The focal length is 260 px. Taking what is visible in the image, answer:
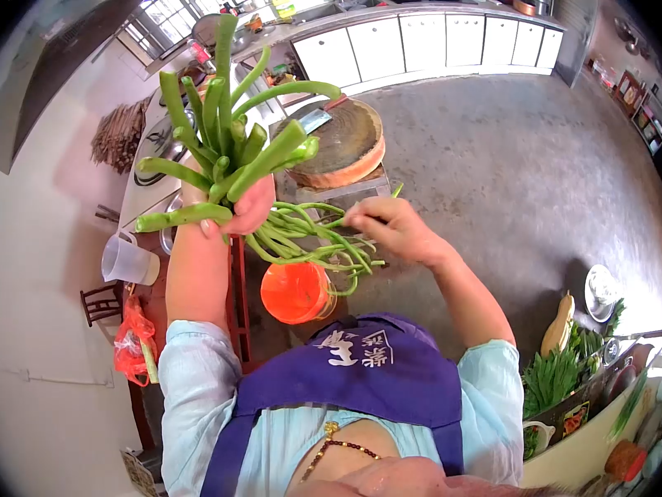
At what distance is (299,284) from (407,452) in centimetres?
111.7

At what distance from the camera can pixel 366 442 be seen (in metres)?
0.177

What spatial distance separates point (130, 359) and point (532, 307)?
209.2cm

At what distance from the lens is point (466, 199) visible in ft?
4.604

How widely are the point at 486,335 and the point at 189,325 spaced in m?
0.406

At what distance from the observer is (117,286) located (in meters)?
1.565

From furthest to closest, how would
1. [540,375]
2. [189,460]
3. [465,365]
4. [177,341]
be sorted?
[540,375]
[465,365]
[177,341]
[189,460]

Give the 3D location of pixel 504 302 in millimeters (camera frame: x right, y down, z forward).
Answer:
(942, 279, 1126)

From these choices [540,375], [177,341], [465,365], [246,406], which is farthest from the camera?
[540,375]

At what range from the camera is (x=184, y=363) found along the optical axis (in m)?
0.224

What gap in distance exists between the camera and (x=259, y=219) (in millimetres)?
194

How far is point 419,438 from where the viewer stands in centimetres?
17.3

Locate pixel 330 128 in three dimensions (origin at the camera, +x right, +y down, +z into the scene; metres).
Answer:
(-0.001, -0.425, 0.832)

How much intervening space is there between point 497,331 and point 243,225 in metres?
0.355

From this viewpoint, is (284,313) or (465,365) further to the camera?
(284,313)

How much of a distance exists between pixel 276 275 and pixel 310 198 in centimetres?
46.4

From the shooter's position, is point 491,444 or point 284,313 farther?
point 284,313

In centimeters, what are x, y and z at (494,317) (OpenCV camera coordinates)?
(23.1, 9.3, 29.5)

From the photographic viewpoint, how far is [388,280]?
54.48 inches

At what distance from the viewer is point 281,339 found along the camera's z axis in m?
1.449

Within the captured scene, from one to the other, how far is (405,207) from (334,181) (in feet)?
1.733

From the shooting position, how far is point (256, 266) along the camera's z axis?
1730 mm
